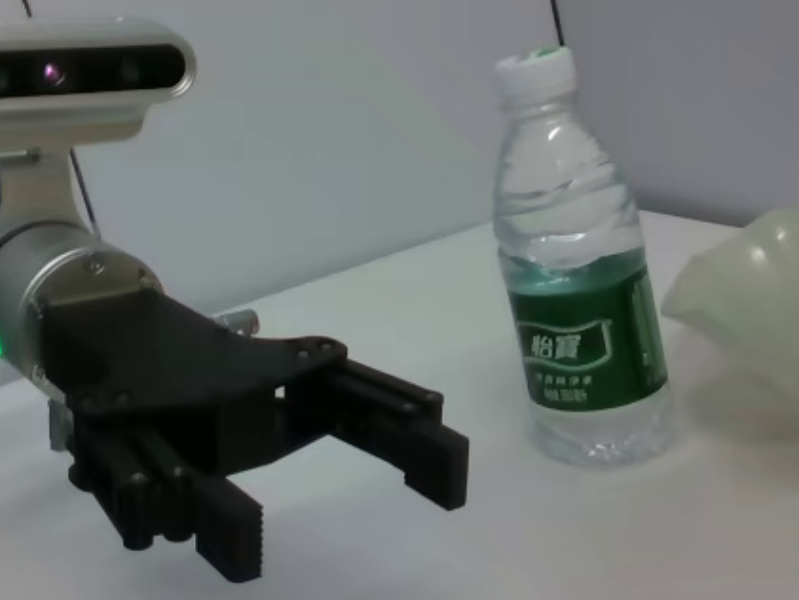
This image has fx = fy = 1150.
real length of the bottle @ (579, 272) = 7.1 inches
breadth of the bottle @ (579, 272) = 2.3 inches
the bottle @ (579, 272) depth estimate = 18.6 inches
